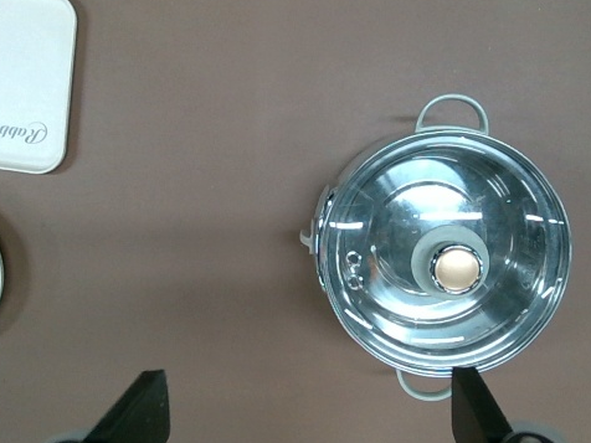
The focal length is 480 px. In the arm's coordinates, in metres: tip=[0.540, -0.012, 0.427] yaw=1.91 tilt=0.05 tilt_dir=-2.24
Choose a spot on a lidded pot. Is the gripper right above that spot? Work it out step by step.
Lidded pot: pixel (446, 255)
Going straight down, the gripper lands at: (337, 240)
Error right in the picture ≈ 0.092 m
Error up in the picture ≈ -0.003 m
Picture right, in the arm's axes = (cos(yaw), sin(yaw)) = (cos(1.91), sin(1.91)) = (-0.333, 0.943)
Picture up, in the arm's axes = (-sin(yaw), cos(yaw)) = (-0.943, -0.333)
Move = error right × picture right + error up × picture up = 0.092 × (-0.333, 0.943) + (-0.003) × (-0.943, -0.333) = (-0.028, 0.088) m
Target = tip + move = (0.540, -0.012) + (-0.028, 0.088) = (0.512, 0.076) m
Distance to move = √((-0.028)² + 0.088²) = 0.092 m
Lined up (within 0.02 m)? 0.092 ≥ 0.02, so no
